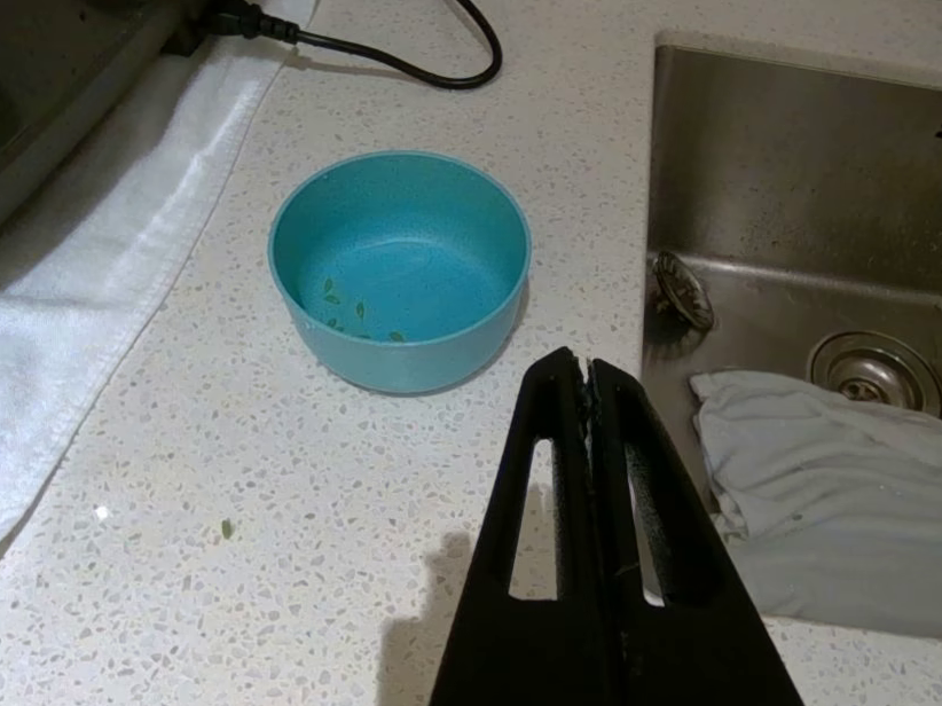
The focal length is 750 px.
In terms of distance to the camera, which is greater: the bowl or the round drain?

round drain

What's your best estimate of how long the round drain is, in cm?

11.5

